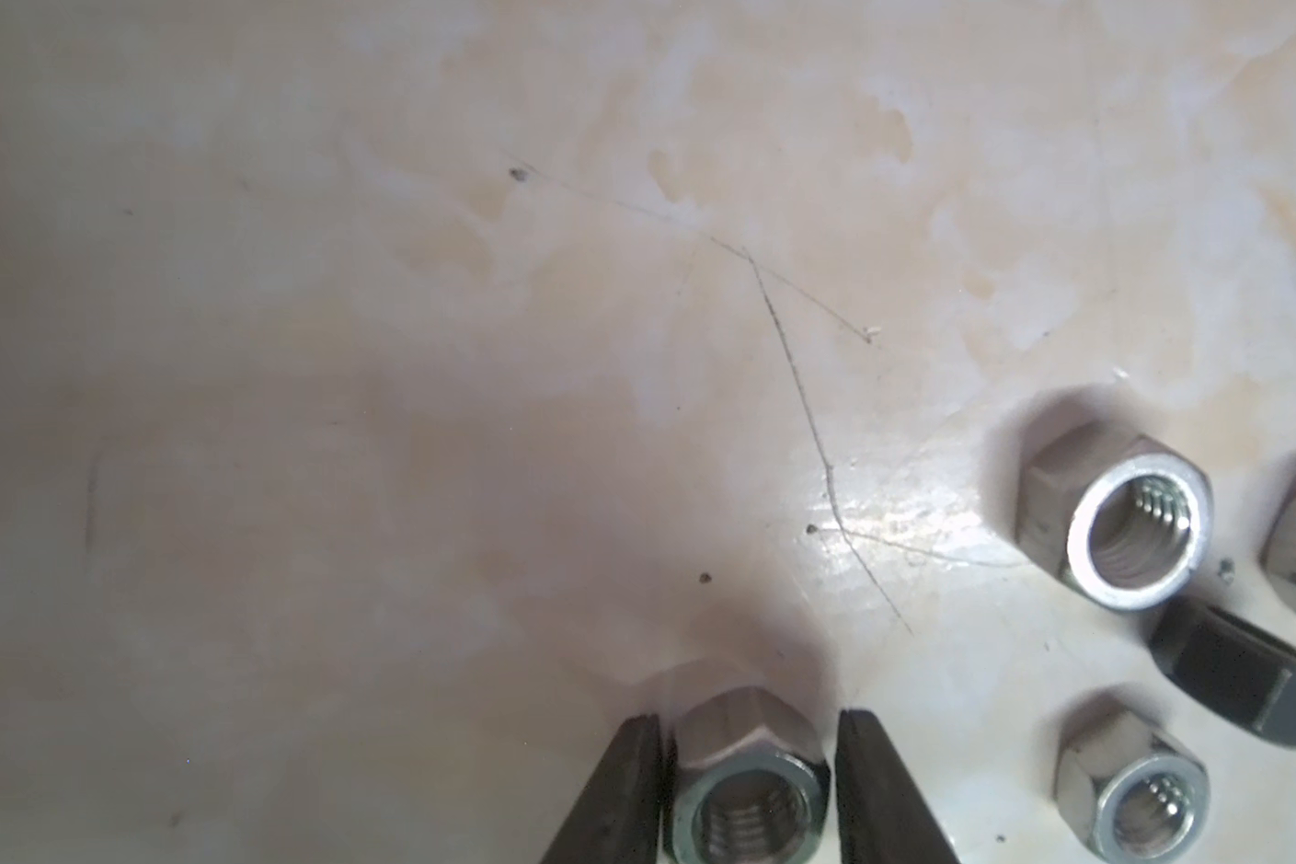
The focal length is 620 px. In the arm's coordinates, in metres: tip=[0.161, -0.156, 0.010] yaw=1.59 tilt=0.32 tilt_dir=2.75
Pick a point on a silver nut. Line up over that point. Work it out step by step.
Silver nut: at (744, 810)
Where the gripper would land: (736, 760)
Offset right in the image ≈ 0.002 m
Offset up in the image ≈ -0.009 m
Image right, in the arm's axes = (cos(yaw), sin(yaw)) = (cos(1.59), sin(1.59)) = (-0.019, 1.000)
Image up, in the arm's axes = (-sin(yaw), cos(yaw)) = (-1.000, -0.019)
Move = offset right * image right + offset up * image up = 0.002 * (-0.019, 1.000) + (-0.009) * (-1.000, -0.019) = (0.009, 0.002) m
Goal = tip + move = (0.161, -0.156) + (0.009, 0.002) = (0.170, -0.154) m
Length of the move = sqrt(0.009^2 + 0.002^2) = 0.009 m
Lined up already (within 0.02 m)? 0.009 < 0.02, so yes
